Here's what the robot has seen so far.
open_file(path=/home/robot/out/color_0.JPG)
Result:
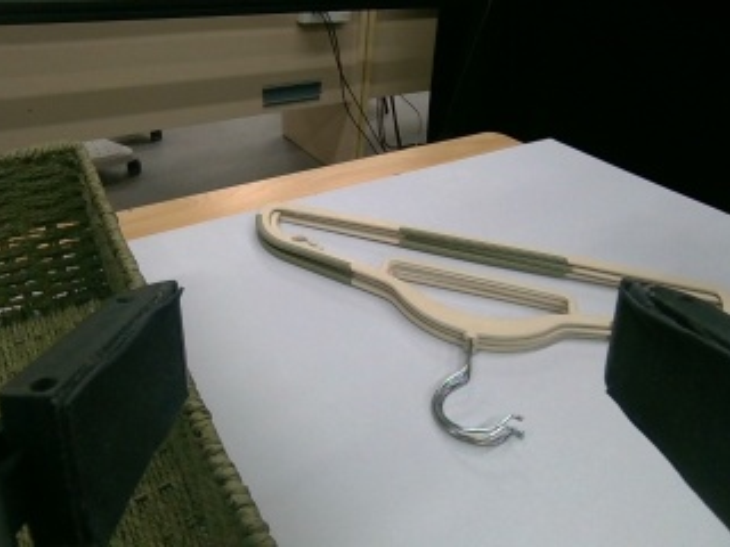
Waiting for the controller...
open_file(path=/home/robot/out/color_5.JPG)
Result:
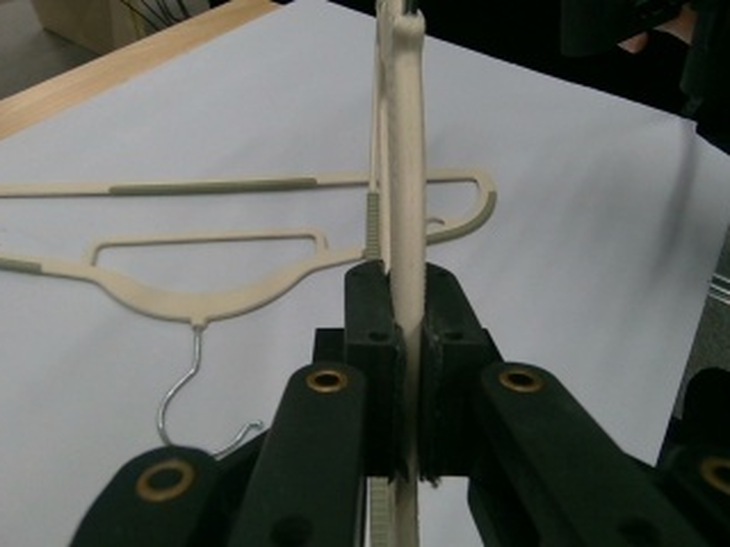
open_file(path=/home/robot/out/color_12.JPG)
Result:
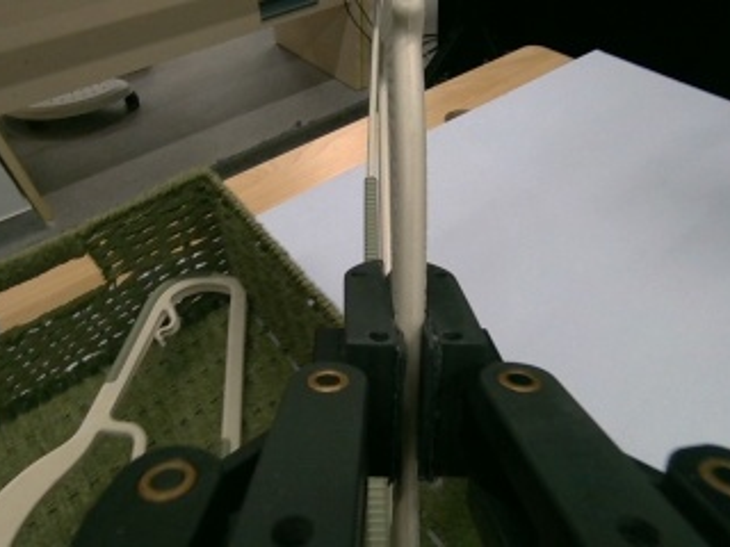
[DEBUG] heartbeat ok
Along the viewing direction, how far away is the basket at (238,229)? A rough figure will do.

About 317 millimeters.

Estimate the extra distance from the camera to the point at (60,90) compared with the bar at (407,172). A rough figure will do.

About 1141 millimeters.

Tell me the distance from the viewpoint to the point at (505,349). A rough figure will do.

About 374 millimeters.

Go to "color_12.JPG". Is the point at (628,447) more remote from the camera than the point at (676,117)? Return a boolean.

False

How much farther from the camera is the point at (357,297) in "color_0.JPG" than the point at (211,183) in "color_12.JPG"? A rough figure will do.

71 millimeters.

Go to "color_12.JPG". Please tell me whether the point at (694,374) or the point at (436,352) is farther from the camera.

The point at (694,374).

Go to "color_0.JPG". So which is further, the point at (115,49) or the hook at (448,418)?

The point at (115,49).

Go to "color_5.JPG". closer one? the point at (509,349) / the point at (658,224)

The point at (509,349).

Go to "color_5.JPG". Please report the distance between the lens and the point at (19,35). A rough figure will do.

About 1724 millimeters.

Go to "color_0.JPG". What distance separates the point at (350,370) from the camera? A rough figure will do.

About 332 millimeters.

